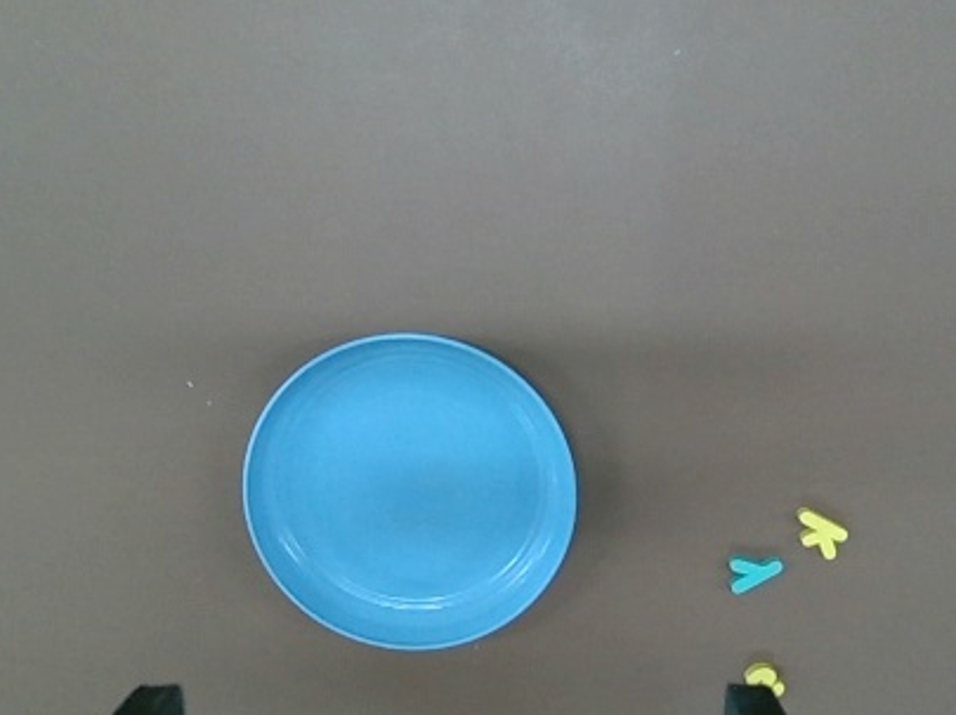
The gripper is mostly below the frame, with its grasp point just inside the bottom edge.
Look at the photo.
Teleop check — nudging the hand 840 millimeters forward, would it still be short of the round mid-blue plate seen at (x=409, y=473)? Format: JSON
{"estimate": false}

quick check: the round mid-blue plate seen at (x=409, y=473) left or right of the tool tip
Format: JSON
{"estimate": "left"}

